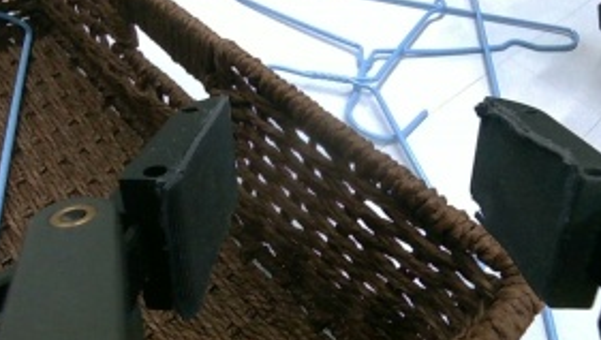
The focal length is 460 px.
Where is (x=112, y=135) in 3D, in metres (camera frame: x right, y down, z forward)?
(-0.118, -0.022, 0.297)

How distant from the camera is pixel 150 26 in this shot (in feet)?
0.740

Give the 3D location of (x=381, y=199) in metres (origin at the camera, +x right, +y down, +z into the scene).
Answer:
(0.027, 0.010, 0.155)

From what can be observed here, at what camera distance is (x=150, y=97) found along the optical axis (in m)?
0.255

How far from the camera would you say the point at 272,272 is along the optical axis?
0.804 feet

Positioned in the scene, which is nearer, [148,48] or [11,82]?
[11,82]

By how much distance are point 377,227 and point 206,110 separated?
85 mm

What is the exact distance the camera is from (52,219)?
0.244ft

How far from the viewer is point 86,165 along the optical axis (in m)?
0.280

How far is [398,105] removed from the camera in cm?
34.6

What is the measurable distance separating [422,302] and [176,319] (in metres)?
0.124

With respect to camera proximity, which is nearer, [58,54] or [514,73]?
[58,54]

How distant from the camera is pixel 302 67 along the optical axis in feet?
1.203

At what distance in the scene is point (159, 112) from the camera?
25.6cm

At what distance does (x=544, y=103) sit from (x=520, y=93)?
0.020m

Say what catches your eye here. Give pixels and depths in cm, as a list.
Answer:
- basket wall [330,238]: 18.7 cm

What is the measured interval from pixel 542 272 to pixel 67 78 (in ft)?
1.077

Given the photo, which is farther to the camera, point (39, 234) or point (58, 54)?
point (58, 54)
